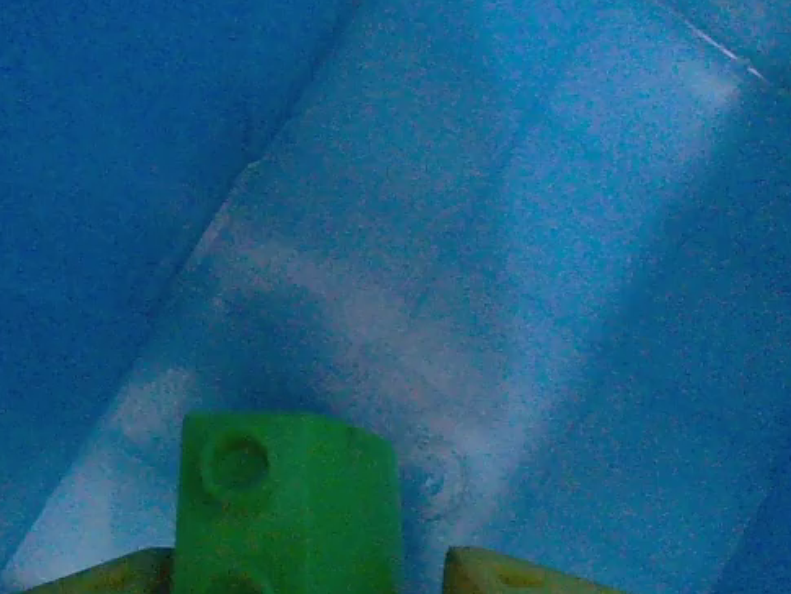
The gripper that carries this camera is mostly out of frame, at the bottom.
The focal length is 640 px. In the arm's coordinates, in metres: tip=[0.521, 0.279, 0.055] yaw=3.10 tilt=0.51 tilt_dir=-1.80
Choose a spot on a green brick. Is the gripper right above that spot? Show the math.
Green brick: pixel (287, 550)
Going straight down, the gripper lands at: (312, 579)
Offset right in the picture ≈ -0.005 m
Offset up in the picture ≈ 0.011 m
Picture right, in the arm's axes = (cos(yaw), sin(yaw)) = (cos(3.10), sin(3.10)) = (-0.999, 0.042)
Picture up, in the arm's axes = (-sin(yaw), cos(yaw)) = (-0.042, -0.999)
Move = offset right × picture right + offset up × picture up = -0.005 × (-0.999, 0.042) + 0.011 × (-0.042, -0.999) = (0.005, -0.011) m
New position = tip + move = (0.521, 0.279) + (0.005, -0.011) = (0.526, 0.268) m
Length of the move = √(0.005² + (-0.011)²) = 0.012 m
Lined up (within 0.02 m)? 0.012 < 0.02, so yes
